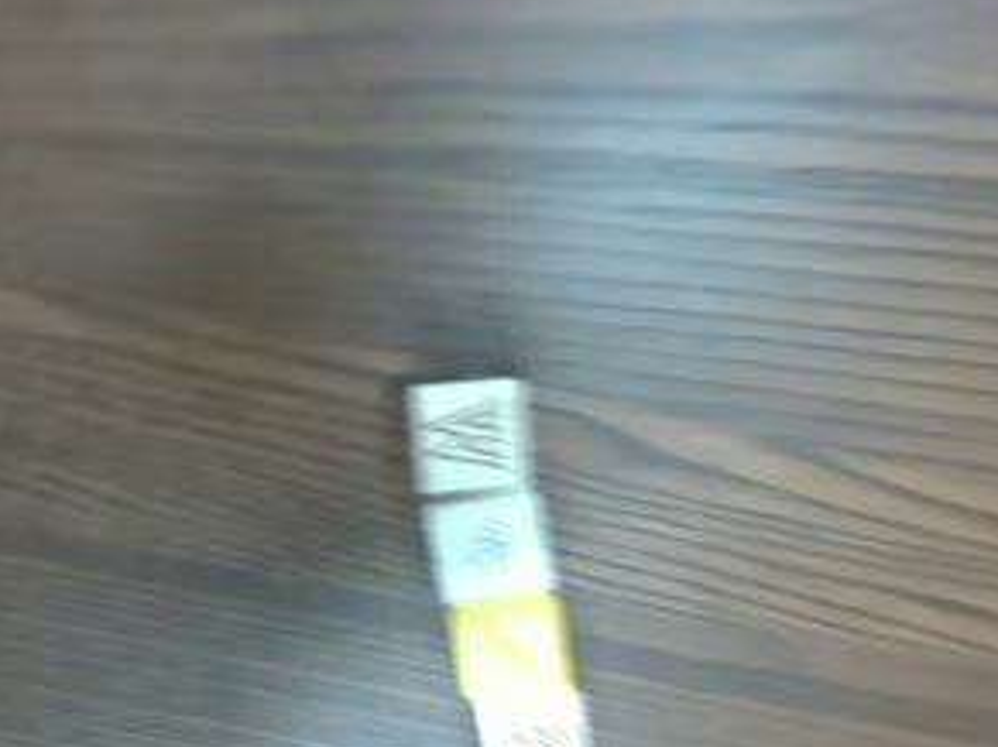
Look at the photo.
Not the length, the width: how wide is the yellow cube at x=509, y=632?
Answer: 1.3 inches
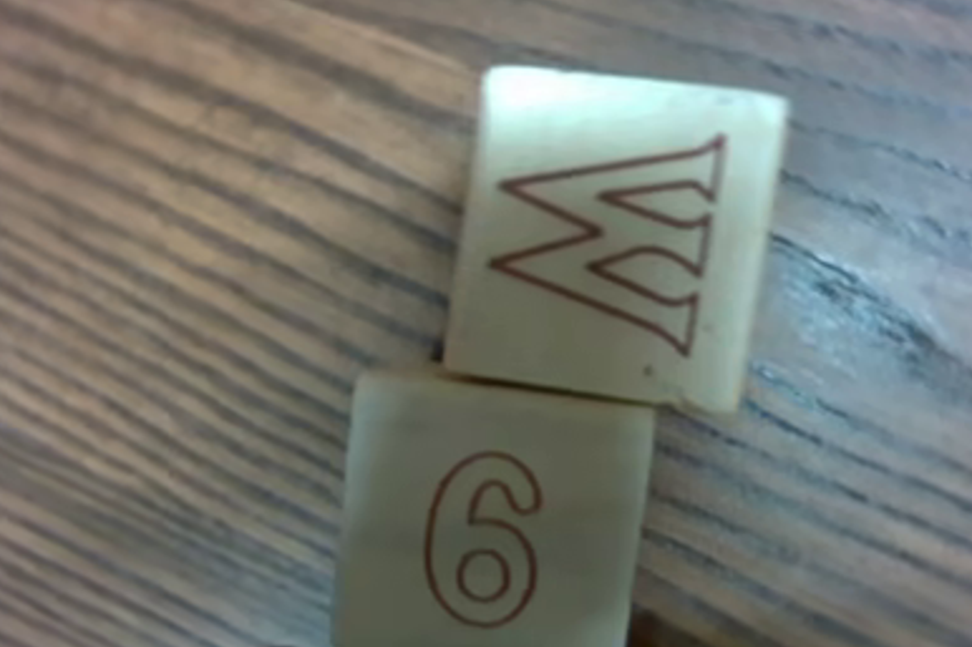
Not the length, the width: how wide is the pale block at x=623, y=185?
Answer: 1.1 inches
